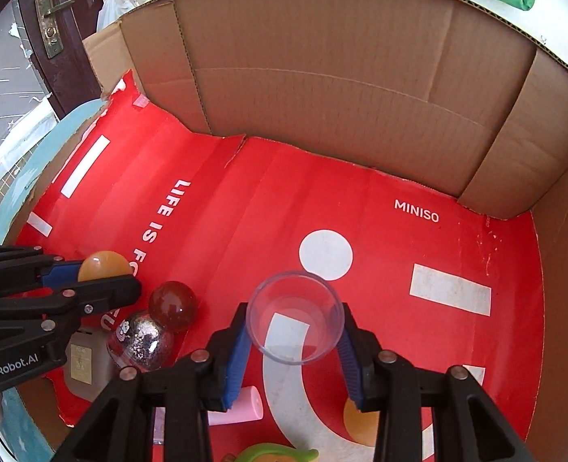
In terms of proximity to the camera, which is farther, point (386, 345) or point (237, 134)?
point (237, 134)

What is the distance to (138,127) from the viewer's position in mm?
180

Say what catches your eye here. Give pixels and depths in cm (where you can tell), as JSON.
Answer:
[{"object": "cardboard box", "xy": [332, 87], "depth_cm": 13.4}, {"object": "clear plastic cup", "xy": [295, 322]}]

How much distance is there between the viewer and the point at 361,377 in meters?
0.067

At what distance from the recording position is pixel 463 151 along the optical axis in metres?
0.125

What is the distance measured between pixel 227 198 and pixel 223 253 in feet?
0.130

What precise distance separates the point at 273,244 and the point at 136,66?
198 mm

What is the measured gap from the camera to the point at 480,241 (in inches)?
5.56

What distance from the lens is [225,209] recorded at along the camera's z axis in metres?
0.160

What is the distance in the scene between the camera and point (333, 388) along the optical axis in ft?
0.348

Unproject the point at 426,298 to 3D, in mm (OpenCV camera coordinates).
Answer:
(86, 40, 128)

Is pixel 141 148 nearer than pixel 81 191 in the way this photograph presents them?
No

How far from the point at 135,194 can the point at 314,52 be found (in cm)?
16.4

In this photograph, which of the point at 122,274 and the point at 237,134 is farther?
the point at 237,134

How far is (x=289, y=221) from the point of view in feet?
0.512

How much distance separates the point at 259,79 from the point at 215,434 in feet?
0.707

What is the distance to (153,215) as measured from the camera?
0.167m

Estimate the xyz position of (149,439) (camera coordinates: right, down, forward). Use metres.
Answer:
(-0.043, 0.063, 0.048)
